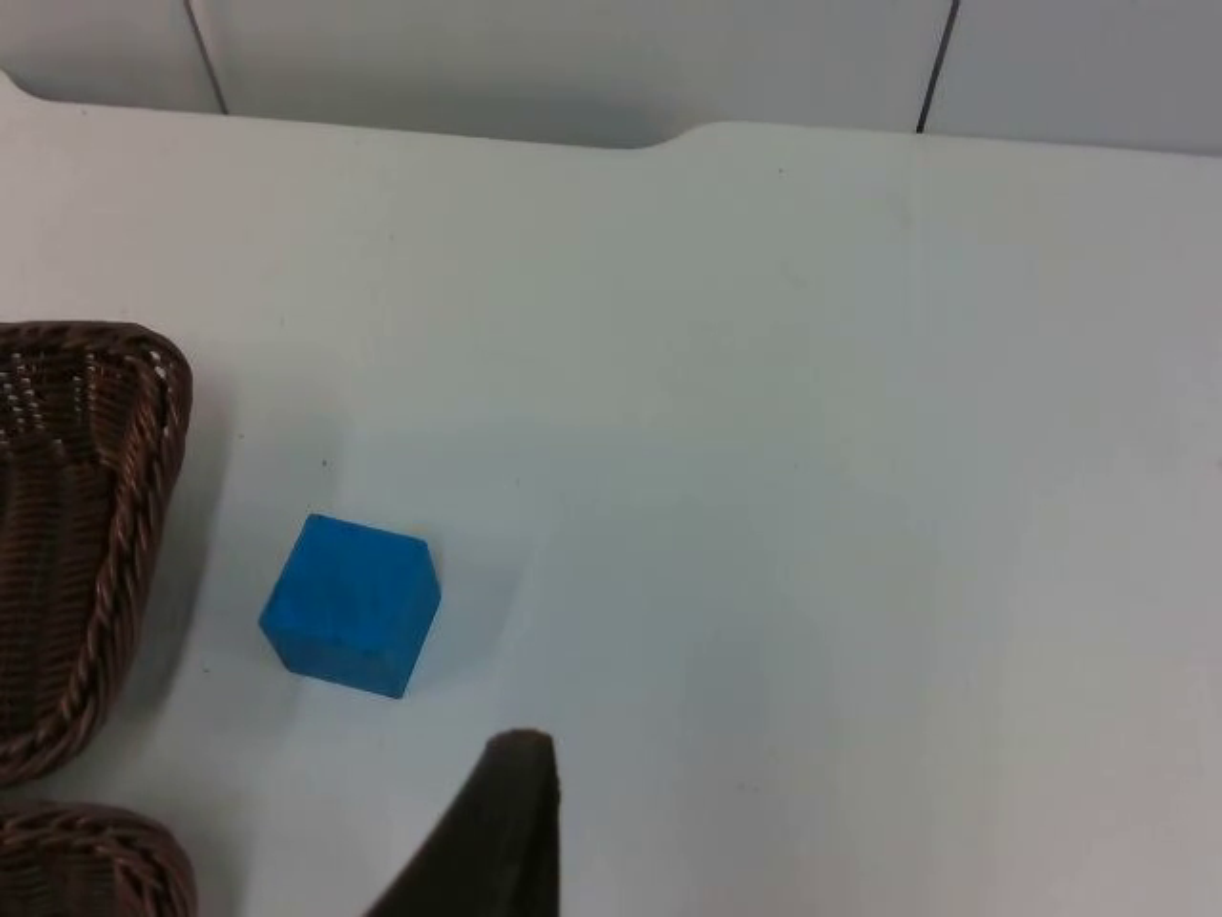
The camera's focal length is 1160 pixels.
Would a 12 cm slot accommodate the blue cube widthwise?

Yes

Range to the blue cube? Roughly is fine.

44 cm

